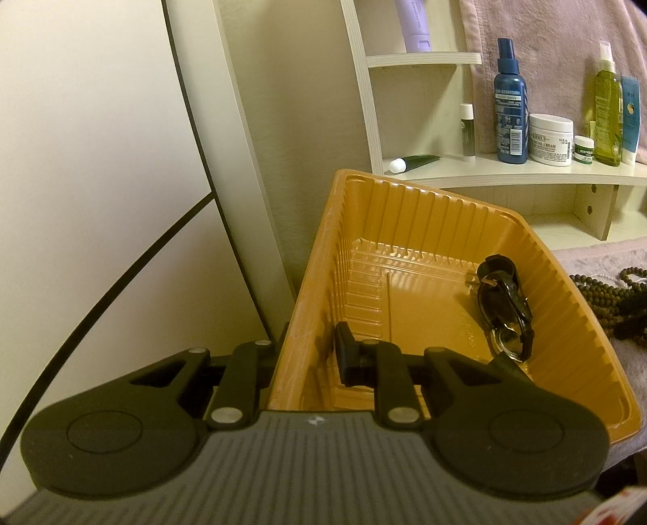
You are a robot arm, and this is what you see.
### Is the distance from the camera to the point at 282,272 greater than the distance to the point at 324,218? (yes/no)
Yes

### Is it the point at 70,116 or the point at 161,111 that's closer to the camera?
When the point at 70,116 and the point at 161,111 are compared by distance to the camera, the closer is the point at 70,116.

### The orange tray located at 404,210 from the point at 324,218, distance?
Going straight from the orange tray located at 404,210 to the point at 324,218 covers 13.5 centimeters.

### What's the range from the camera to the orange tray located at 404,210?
The camera sees the orange tray located at 404,210 at a depth of 30.4 centimeters.

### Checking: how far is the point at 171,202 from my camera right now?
The distance between the camera and the point at 171,202 comes out to 32.3 centimeters.

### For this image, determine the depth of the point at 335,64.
The camera is separated from the point at 335,64 by 32.8 centimeters.

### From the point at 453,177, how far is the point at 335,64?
The point at 453,177 and the point at 335,64 are 20.5 centimeters apart.

